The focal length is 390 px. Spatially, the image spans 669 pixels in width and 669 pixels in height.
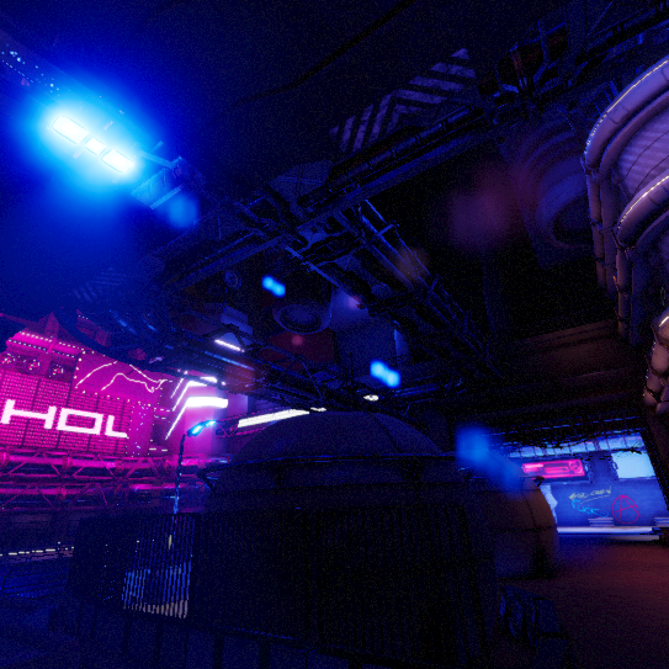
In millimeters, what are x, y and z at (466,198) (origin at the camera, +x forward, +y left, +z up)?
(54495, -18078, 18761)

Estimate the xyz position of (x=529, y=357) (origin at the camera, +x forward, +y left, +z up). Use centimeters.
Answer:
(3258, -1571, -184)

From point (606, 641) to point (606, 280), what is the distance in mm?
26784

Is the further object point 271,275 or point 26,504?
point 271,275

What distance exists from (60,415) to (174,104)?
43.3 m

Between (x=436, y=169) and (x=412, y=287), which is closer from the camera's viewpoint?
(x=412, y=287)

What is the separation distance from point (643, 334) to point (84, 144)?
30.0m

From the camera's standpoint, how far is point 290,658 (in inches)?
225

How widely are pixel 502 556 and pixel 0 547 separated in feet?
127

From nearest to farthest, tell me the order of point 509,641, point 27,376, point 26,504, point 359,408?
point 509,641 < point 359,408 < point 26,504 < point 27,376

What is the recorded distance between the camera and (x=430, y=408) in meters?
35.8

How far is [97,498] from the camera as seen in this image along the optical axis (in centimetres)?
3586

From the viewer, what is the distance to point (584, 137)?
21909 millimetres

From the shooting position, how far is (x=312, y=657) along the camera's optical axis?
5552 millimetres

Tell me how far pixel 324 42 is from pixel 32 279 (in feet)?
17.9

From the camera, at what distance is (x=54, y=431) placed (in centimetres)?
3660

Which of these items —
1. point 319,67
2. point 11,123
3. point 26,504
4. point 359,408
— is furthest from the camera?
point 26,504

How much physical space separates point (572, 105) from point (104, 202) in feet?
22.9

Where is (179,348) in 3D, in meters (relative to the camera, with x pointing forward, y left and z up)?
(15.13, 6.05, -0.51)

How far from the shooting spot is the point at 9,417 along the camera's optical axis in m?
33.9

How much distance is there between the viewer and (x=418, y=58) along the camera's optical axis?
10.3 feet

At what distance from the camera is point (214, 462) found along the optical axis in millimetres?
40356

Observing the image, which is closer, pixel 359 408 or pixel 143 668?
pixel 143 668
